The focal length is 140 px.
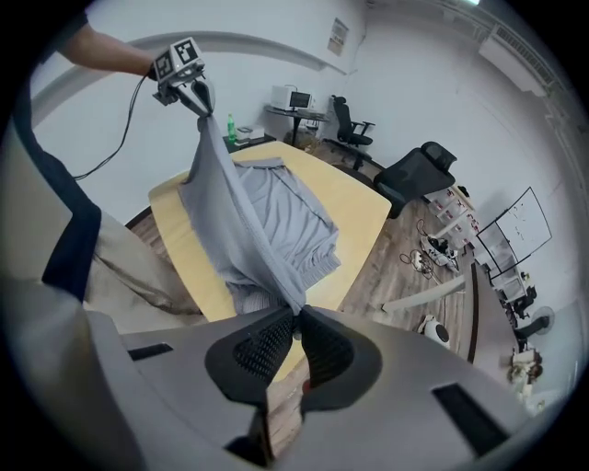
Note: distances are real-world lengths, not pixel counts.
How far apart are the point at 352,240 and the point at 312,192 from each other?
18.4cm

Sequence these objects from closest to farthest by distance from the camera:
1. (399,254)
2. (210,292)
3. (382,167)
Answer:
1. (210,292)
2. (399,254)
3. (382,167)

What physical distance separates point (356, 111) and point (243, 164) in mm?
3200

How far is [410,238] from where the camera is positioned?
1542 mm

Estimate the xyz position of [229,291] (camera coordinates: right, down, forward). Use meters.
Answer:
(-0.117, 0.095, 0.220)

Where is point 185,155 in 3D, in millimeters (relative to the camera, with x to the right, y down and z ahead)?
(-1134, -823, 1077)

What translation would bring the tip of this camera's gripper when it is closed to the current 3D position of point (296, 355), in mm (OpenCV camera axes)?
(6, 136, 76)

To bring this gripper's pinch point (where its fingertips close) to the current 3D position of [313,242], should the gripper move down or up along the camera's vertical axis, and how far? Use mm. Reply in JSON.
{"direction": "up", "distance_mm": 39}

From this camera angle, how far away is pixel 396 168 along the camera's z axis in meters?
1.069

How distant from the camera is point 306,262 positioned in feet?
0.912

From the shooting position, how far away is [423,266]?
1296mm

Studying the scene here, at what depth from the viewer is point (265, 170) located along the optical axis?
43.4cm

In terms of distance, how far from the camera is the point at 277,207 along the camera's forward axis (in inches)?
13.59

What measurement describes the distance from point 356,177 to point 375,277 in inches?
36.54

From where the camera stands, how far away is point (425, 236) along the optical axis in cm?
149.4

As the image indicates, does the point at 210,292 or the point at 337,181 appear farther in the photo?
the point at 337,181

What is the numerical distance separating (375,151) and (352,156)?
19.35 inches

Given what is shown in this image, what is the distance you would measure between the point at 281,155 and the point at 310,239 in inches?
16.96

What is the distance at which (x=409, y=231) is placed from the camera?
162.4cm

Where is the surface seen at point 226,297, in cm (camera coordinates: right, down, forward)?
(-12.0, 10.5, 21.3)

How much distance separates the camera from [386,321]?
3.097 ft

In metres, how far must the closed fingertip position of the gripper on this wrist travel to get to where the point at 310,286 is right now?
0.156

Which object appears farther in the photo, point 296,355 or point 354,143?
point 354,143

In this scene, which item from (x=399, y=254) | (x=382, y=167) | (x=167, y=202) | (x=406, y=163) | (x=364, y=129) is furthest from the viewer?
(x=382, y=167)

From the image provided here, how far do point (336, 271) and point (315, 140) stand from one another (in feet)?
8.742

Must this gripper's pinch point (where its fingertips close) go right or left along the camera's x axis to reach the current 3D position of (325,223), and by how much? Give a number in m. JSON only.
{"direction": "right", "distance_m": 0.076}

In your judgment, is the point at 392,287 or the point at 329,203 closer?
the point at 329,203
